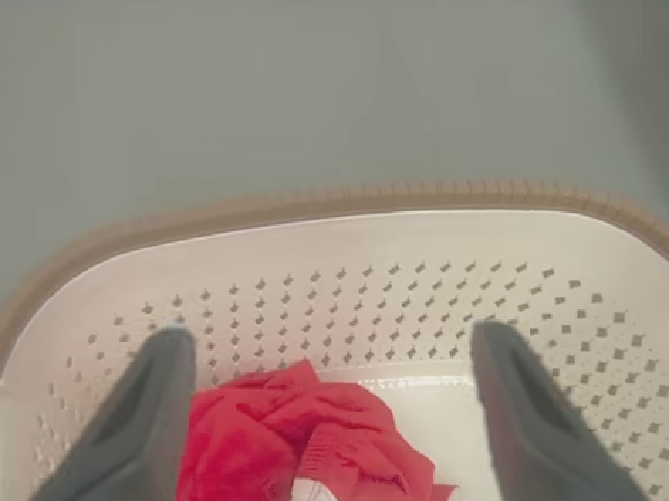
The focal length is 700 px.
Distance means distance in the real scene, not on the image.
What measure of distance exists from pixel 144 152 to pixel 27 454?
0.273 meters

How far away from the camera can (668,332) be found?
0.306 metres

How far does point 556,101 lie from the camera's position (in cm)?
55.6

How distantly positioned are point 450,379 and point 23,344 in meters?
0.250

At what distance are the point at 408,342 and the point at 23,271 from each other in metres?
0.242

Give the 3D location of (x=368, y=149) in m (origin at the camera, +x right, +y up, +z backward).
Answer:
(0.026, 0.073, -0.510)

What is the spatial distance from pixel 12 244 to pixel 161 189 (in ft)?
0.329

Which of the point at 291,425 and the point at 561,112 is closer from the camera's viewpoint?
the point at 291,425

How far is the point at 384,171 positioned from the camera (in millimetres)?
501

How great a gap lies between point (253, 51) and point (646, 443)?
0.393m

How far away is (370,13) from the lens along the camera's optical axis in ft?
1.903

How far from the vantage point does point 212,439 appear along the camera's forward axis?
323 millimetres

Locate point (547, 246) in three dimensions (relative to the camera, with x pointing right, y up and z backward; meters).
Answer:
(0.101, 0.002, -0.323)

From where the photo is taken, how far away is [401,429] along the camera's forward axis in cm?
39.8

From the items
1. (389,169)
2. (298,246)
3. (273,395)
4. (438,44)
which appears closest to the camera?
(298,246)

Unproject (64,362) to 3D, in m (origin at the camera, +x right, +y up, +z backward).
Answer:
(-0.111, -0.047, -0.286)

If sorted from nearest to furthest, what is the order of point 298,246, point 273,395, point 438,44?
point 298,246 → point 273,395 → point 438,44

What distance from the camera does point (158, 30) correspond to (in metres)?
0.544

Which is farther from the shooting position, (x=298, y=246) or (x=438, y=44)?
(x=438, y=44)

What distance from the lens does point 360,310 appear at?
0.359 meters

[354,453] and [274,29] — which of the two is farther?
[274,29]

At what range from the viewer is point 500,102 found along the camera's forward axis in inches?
21.61

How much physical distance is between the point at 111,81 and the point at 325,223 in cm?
29.1
